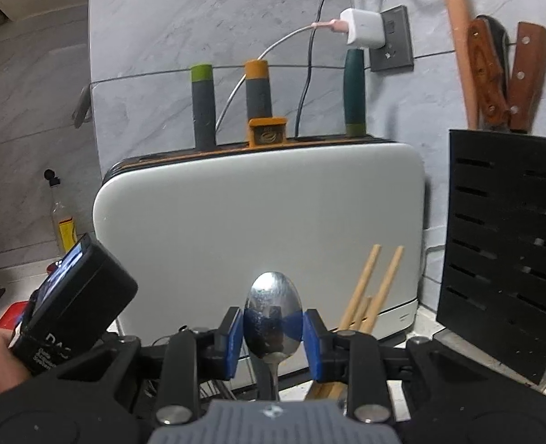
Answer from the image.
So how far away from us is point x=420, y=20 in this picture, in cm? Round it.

36 cm.

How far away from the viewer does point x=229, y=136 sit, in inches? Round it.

Maybe 17 in.

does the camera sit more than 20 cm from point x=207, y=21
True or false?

true

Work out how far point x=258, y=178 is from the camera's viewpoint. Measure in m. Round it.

The depth is 0.32 m.

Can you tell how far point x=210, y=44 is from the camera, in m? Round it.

It's roughly 0.41 m from the lens.

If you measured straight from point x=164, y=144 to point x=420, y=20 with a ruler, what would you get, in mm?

~380 mm

